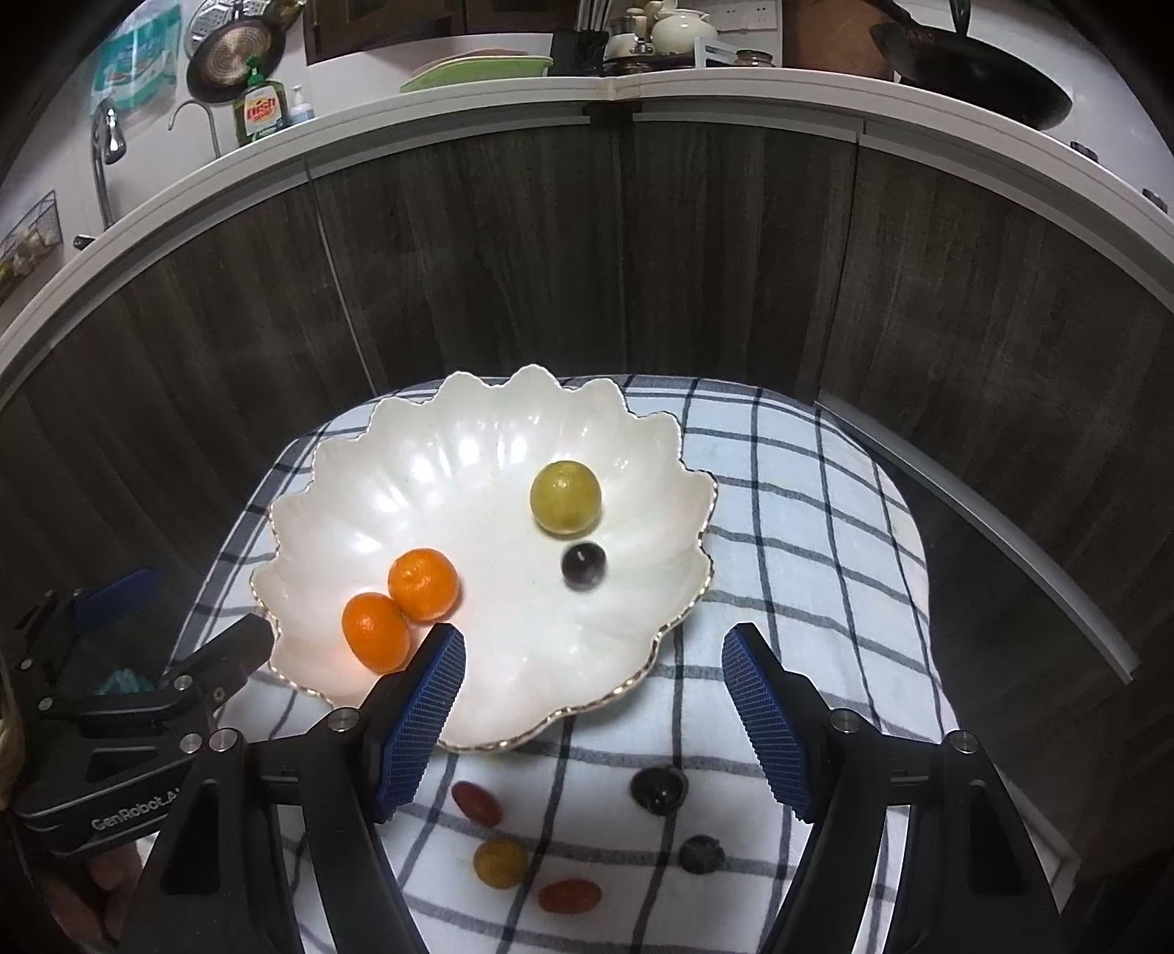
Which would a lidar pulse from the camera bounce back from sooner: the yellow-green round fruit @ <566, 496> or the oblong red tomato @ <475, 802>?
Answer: The oblong red tomato.
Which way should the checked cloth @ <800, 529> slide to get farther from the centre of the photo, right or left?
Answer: Right.
